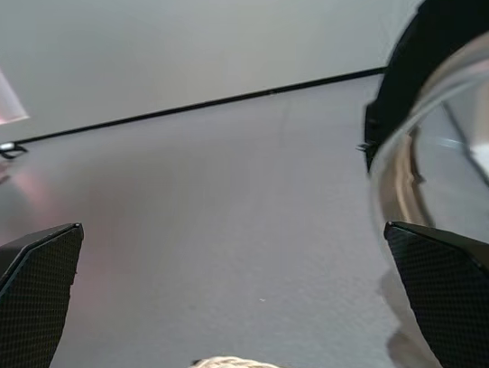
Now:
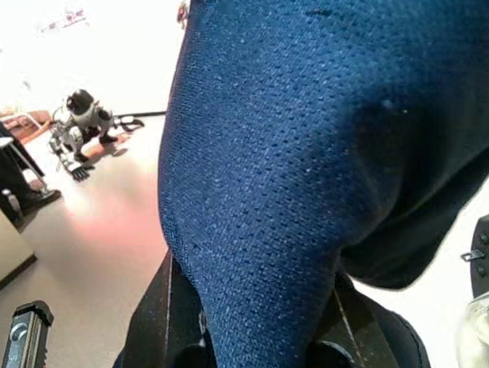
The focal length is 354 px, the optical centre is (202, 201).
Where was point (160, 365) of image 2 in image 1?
moved
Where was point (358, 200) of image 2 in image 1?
moved
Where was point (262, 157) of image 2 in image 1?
moved
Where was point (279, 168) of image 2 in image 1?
moved
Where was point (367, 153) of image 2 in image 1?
moved
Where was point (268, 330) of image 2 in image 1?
out of view
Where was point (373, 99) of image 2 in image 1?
moved
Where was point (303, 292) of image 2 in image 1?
moved
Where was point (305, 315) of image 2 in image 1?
moved
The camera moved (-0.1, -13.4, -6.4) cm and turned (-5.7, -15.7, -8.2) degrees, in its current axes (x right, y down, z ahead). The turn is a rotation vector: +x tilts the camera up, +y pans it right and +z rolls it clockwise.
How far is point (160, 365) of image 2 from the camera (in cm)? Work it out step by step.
Same point in image 1: it moved, so can't triangulate
Depth ≈ 6.5 cm
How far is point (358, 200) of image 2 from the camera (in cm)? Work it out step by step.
Same point in image 1: it moved, so can't triangulate
Depth ≈ 5.9 cm
